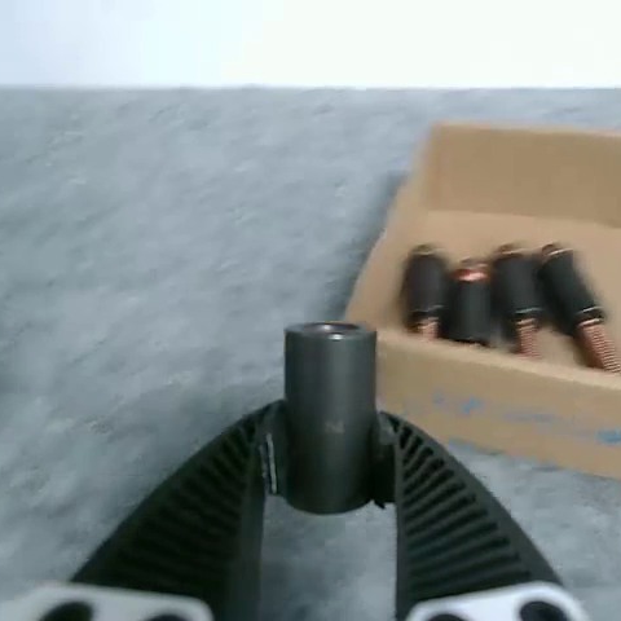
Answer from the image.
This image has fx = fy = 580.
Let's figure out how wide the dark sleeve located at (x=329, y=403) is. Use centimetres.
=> 2 centimeters
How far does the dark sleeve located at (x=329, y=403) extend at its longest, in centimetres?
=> 4 centimeters
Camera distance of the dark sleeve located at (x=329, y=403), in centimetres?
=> 12 centimeters
